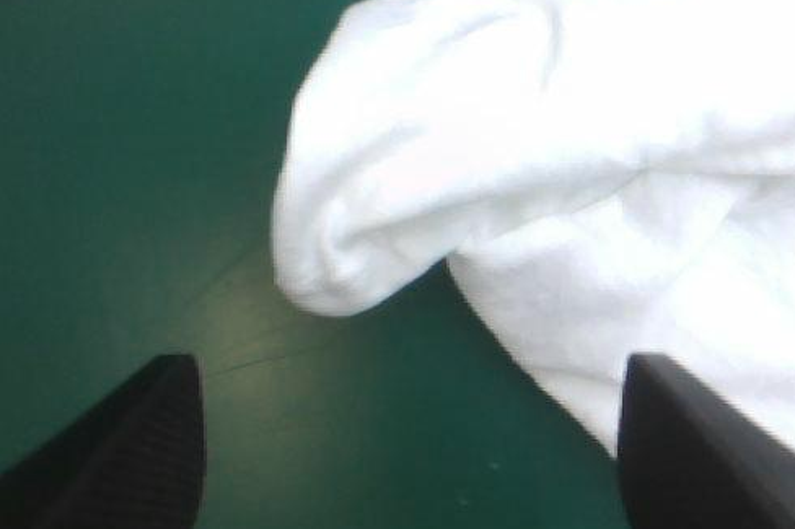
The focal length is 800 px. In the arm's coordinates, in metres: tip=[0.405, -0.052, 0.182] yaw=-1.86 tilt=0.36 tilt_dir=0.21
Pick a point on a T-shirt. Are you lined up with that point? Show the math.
T-shirt: at (676, 174)
Spot straight below the gripper: (470, 310)
Error right in the picture ~ 0.048 m
Error up in the picture ~ 0.031 m
Picture right, in the arm's axes = (cos(yaw), sin(yaw)) = (cos(-1.86), sin(-1.86)) = (-0.285, -0.958)
Picture up, in the arm's axes = (-sin(yaw), cos(yaw)) = (0.958, -0.285)
Move = error right * picture right + error up * picture up = 0.048 * (-0.285, -0.958) + 0.031 * (0.958, -0.285) = (0.016, -0.055) m
New position = tip + move = (0.405, -0.052) + (0.016, -0.055) = (0.421, -0.107) m
Length of the move = sqrt(0.016**2 + (-0.055)**2) = 0.057 m
Lined up (within 0.02 m)? 0.057 >= 0.02, so no
